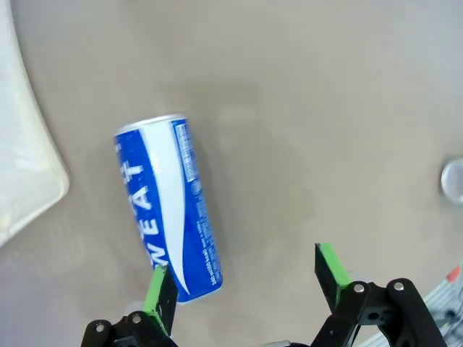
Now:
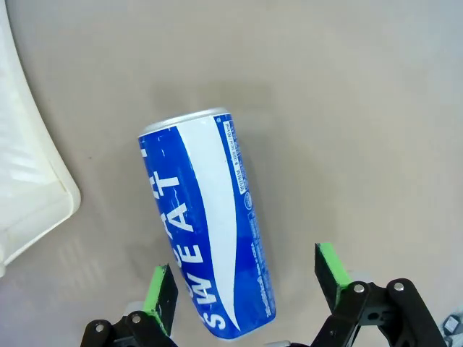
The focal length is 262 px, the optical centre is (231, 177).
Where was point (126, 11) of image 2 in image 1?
[110, 29]
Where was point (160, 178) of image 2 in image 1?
[128, 167]
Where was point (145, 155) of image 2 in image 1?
[117, 149]
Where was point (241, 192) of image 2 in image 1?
[188, 180]
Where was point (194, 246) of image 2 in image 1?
[152, 221]
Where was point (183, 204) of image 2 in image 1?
[144, 187]
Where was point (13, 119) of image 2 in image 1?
[16, 117]
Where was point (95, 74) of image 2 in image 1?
[84, 82]
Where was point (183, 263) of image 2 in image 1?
[144, 235]
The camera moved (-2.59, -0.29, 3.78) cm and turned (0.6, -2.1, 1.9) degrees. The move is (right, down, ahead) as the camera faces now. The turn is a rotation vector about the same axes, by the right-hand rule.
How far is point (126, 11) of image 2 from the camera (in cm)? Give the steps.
In image 1: (110, 29)
Lens distortion: too large to triangulate
Depth ≈ 14.8 cm
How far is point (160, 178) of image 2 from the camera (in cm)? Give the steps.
In image 1: (128, 167)
Lens distortion: too large to triangulate
Depth ≈ 12.3 cm
